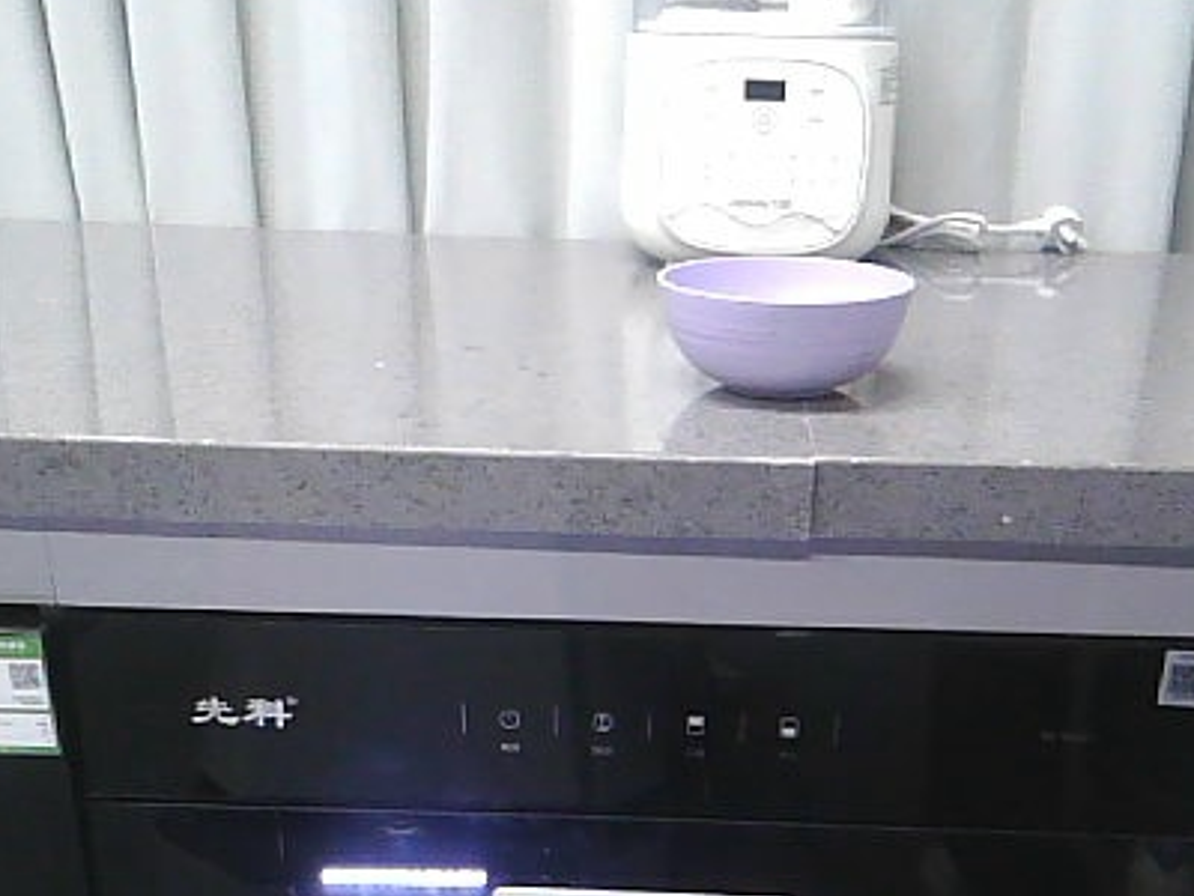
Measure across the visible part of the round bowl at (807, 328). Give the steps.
True size ≈ 11.7 cm
Edge pixels: (670, 328), (899, 328)
Size in the image = 899 - 670 = 229 px
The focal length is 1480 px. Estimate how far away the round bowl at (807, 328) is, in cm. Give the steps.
Depth = focal length × true size / size in the image = 1480 × 11.7 / 229 = 75.6 cm
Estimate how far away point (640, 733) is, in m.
0.758
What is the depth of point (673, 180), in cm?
107.5
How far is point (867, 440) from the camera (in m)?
0.710
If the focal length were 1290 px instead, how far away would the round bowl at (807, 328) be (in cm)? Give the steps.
Depth = focal length × true size / size in the image = 1290 × 11.7 / 229 = 65.9 cm
